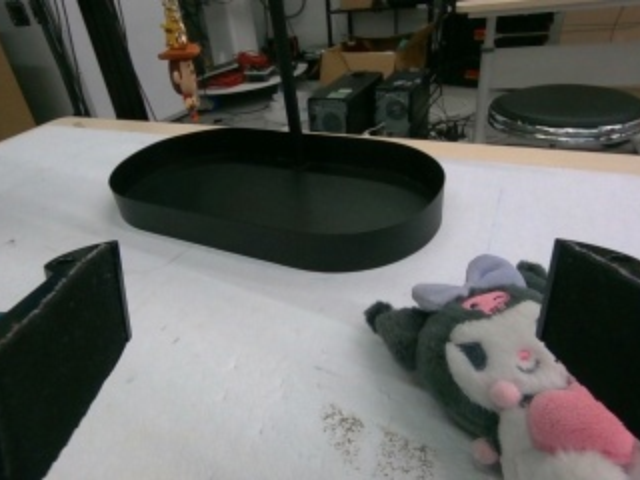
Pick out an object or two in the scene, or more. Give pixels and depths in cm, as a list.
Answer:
- plush toy (501, 351): 16.0 cm

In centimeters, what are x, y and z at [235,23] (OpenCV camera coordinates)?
(-55.6, -141.8, 279.2)

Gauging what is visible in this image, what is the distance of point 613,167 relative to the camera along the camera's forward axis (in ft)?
1.294

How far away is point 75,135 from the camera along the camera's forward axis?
0.590 m

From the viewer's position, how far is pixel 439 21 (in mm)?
2692

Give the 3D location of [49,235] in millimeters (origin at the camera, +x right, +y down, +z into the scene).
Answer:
(-235, -4, 358)

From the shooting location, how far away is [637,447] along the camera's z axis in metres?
0.135

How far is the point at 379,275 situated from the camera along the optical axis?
278 mm

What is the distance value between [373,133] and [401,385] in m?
1.640

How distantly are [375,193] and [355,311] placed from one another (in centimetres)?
13.9

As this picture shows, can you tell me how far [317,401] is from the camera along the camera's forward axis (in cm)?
20.5

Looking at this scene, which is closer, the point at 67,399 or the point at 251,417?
the point at 67,399

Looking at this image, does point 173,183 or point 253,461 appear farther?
point 173,183

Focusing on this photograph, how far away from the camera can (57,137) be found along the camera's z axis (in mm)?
594

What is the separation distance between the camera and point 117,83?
51.20 inches

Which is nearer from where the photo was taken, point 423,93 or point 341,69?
point 423,93

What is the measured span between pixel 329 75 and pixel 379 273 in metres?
2.529

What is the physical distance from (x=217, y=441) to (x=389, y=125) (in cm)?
168.0
